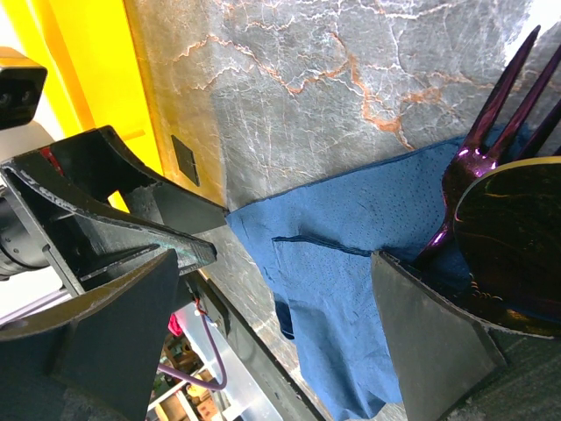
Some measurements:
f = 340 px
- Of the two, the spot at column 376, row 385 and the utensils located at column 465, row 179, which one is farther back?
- I think the spot at column 376, row 385.
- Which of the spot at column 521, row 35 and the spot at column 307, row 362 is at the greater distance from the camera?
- The spot at column 307, row 362.
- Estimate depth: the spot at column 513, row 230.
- Roughly 9 cm from the viewpoint.
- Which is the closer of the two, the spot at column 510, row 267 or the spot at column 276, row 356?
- The spot at column 510, row 267, I think.
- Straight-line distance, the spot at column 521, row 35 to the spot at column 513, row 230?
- roughly 5 cm
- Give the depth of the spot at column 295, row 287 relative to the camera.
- Estimated at 20 cm.
